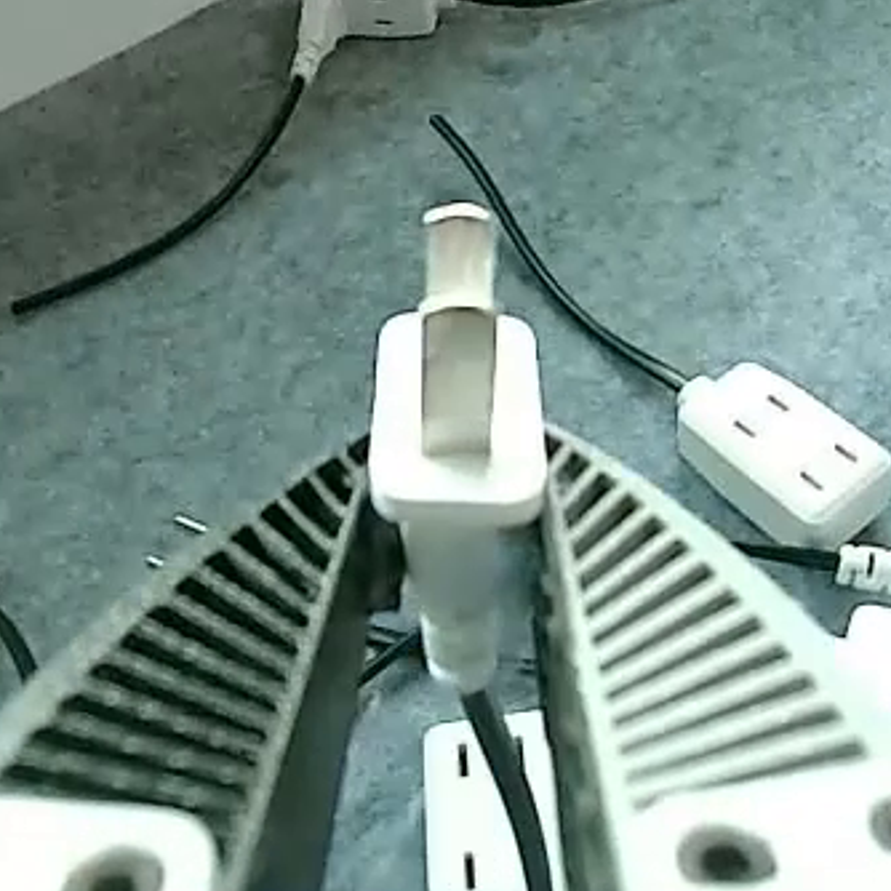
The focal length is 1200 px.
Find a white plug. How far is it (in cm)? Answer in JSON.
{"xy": [454, 425], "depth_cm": 11.9}
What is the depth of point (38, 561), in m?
0.318
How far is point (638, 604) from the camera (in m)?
0.099
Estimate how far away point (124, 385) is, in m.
0.352
